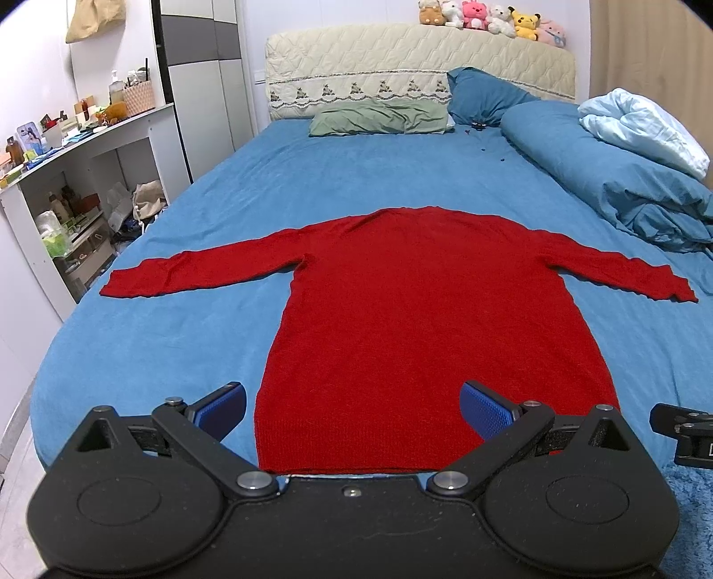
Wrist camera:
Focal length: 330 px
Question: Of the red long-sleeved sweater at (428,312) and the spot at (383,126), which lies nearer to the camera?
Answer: the red long-sleeved sweater at (428,312)

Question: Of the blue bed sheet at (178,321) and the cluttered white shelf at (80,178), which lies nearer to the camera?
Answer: the blue bed sheet

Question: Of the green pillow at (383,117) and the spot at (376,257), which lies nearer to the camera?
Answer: the spot at (376,257)

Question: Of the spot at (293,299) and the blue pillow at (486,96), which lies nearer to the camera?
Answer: the spot at (293,299)

